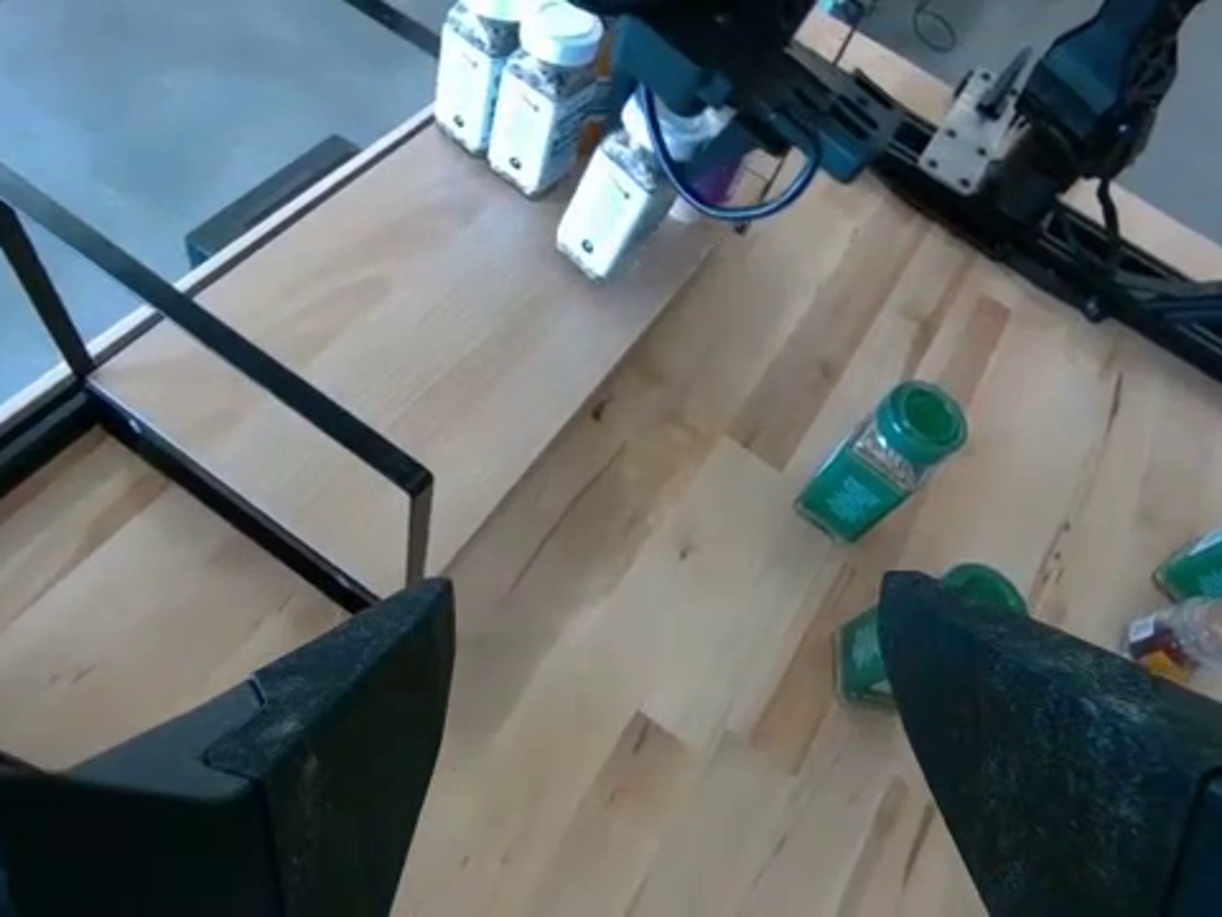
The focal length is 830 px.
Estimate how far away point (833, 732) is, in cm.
44.1
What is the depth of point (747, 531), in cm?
49.1
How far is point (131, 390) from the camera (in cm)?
39.7
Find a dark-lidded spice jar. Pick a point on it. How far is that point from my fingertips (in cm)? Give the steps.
Where the fingertips would meet: at (659, 610), depth ≈ 11.0 cm
Dark-lidded spice jar: at (910, 436), depth ≈ 41.6 cm
Forward = object depth - fingertip depth = 41.6 - 11.0 = 30.6 cm
Right of the fingertips ≈ 15.5 cm
Down from the fingertips ≈ -3.4 cm
Total distance = √(forward² + right² + down²) = √(30.6² + 15.5² + (-3.4)²) = 34.5 cm
